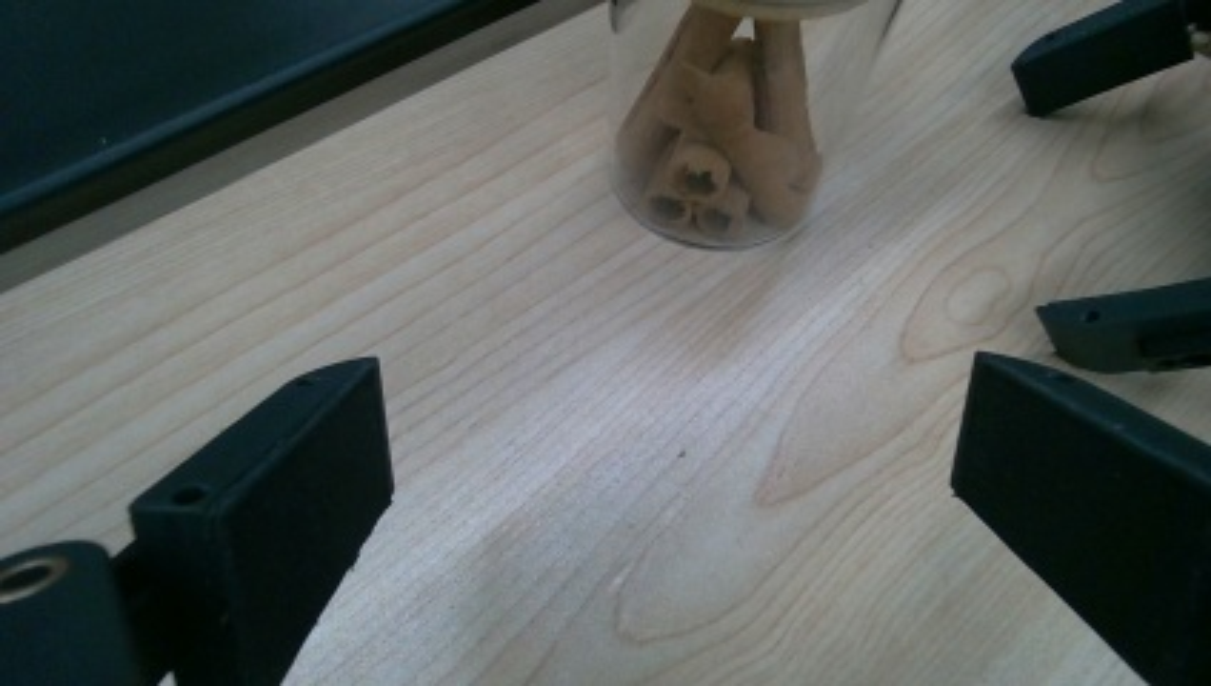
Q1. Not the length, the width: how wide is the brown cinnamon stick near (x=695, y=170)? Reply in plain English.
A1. Looks like 1.5 cm.

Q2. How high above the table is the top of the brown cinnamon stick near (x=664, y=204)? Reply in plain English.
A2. It reaches 2.2 cm.

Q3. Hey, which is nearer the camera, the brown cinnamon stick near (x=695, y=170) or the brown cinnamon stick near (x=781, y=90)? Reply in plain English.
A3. The brown cinnamon stick near (x=781, y=90), by the look of it.

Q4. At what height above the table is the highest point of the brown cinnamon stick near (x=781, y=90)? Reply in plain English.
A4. Its top is 6.2 cm up.

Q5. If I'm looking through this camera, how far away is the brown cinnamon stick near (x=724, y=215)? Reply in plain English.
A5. Close to 15.4 cm.

